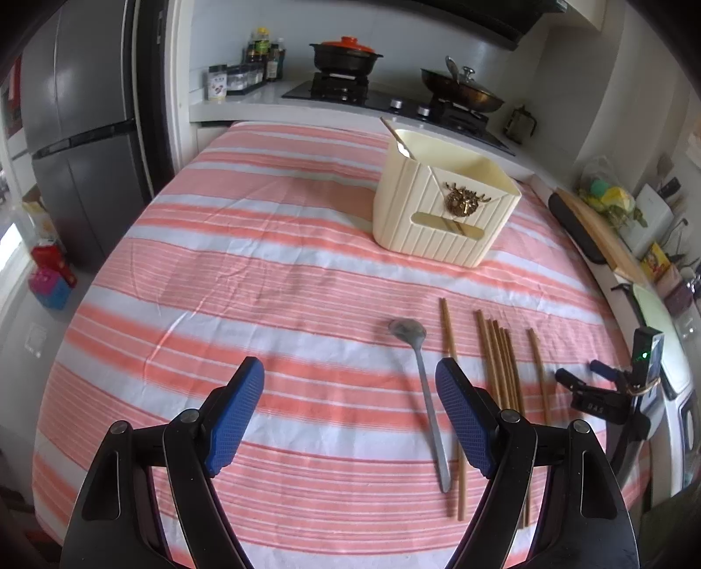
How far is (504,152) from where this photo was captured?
677 mm

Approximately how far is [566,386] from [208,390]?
388mm

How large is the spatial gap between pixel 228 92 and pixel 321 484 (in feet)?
3.043

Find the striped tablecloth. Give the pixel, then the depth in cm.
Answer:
[281,245], 30.8 cm

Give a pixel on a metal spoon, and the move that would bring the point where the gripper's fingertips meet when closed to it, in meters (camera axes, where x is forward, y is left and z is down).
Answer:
(423, 385), offset (0.095, -0.068, 0.051)

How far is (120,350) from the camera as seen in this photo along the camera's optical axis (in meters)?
0.187

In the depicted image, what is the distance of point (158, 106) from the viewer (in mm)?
450

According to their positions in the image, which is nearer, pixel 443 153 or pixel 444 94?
pixel 443 153

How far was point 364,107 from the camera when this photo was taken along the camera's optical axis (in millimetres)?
634

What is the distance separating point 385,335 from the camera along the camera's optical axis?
0.258 m

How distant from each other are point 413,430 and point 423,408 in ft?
0.073

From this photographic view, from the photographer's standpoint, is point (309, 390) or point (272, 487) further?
point (309, 390)

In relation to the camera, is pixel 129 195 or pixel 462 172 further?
pixel 129 195

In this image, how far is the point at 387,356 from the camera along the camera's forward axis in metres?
0.244

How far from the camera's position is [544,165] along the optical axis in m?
0.786

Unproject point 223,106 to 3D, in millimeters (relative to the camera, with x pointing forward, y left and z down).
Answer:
(540, 330, -488)

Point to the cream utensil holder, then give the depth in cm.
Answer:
(443, 210), 28.4 cm

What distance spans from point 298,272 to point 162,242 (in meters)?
0.185

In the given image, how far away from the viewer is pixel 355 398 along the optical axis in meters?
0.214

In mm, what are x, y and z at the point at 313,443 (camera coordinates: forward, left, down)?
(184, 27, 119)
